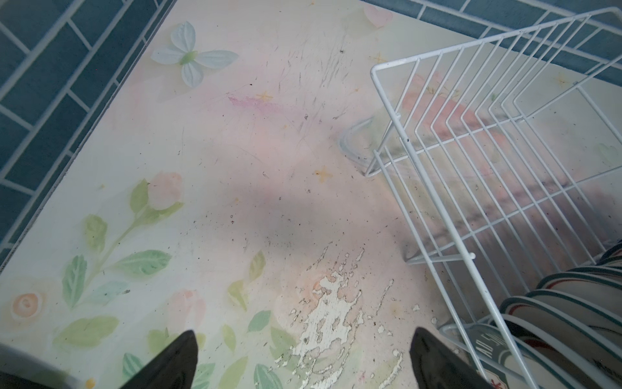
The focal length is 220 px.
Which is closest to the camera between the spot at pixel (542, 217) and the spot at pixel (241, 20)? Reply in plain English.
The spot at pixel (542, 217) is closer.
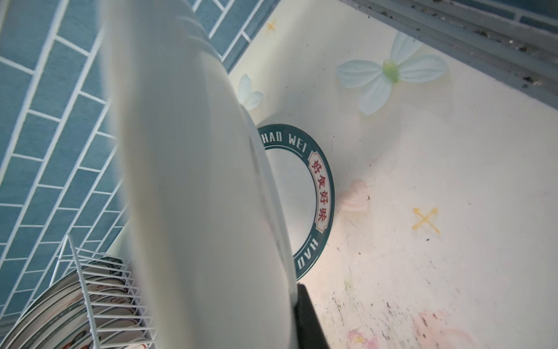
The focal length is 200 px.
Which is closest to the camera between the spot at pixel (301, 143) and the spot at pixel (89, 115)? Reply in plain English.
The spot at pixel (301, 143) is closer.
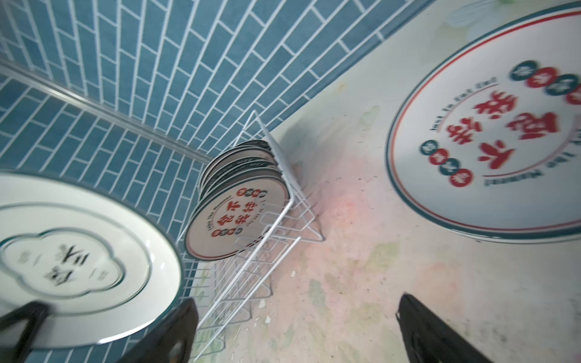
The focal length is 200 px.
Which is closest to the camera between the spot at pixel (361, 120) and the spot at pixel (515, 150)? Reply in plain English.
The spot at pixel (515, 150) is closer.
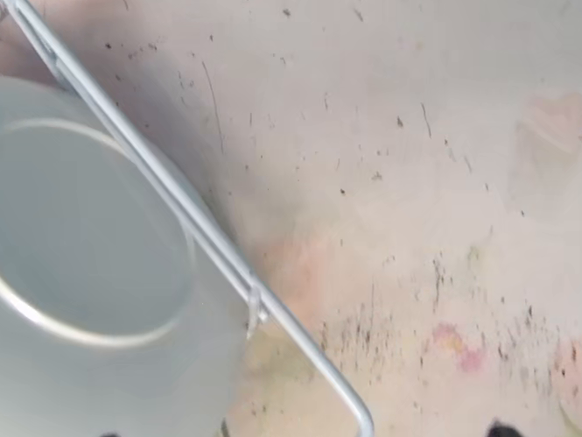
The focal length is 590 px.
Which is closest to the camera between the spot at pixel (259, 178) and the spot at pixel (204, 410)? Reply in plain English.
The spot at pixel (204, 410) is closer.
